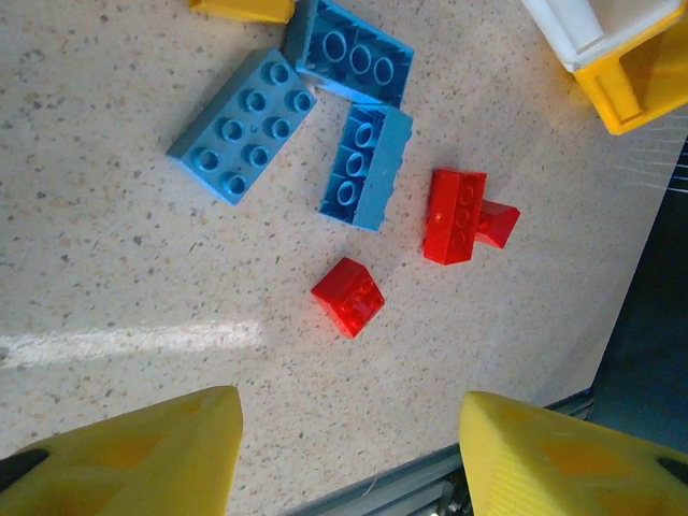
How wide must the gripper open to fit around the small red lego @ x=349, y=296? Answer in a sentence. The small red lego @ x=349, y=296 is approximately 4.1 cm in width.
So how far away from us is the longer red lego @ x=454, y=215 in this picture? Answer in a sentence. The depth at the longer red lego @ x=454, y=215 is 27.9 cm.
